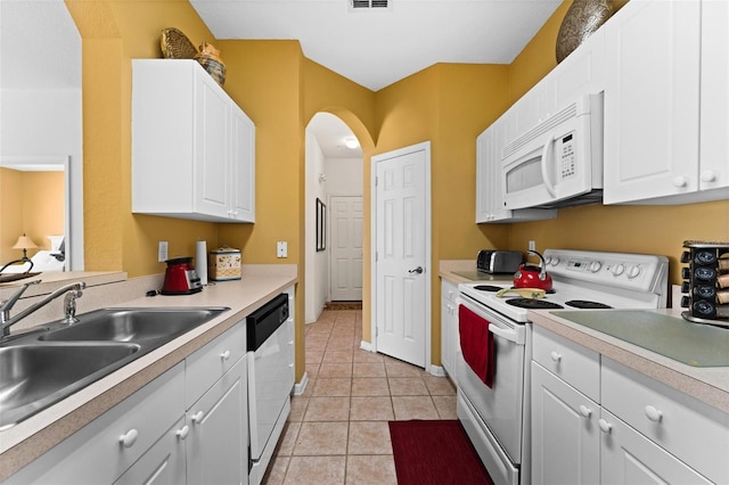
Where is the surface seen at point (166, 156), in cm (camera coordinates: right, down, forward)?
(-99, -43, 163)

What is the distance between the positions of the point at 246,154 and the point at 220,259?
0.78m

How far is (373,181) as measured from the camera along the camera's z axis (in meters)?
3.47

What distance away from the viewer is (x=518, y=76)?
275cm

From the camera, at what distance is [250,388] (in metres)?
1.47

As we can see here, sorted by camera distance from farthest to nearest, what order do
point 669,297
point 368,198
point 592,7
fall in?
point 368,198
point 592,7
point 669,297

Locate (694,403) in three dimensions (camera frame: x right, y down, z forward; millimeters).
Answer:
(699, 342, 686)

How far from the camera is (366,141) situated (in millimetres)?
3570

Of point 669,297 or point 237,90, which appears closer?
point 669,297

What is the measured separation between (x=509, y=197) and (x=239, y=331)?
6.05 ft

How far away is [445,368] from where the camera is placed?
275cm

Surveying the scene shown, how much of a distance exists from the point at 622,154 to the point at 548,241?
3.92 ft

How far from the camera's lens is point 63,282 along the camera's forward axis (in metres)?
1.22

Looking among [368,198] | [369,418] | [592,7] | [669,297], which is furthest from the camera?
[368,198]

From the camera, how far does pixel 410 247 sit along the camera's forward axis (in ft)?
10.3

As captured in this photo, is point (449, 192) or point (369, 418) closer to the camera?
point (369, 418)

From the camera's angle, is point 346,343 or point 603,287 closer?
point 603,287

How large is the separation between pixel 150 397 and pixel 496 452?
4.96ft

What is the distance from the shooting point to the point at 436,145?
115 inches

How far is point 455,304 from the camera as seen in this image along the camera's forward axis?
8.00 feet

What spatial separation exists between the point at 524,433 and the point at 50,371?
1.69m

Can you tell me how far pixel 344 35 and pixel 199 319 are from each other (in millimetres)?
2323

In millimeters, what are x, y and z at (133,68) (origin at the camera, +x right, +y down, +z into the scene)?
(-1152, -867, 1614)
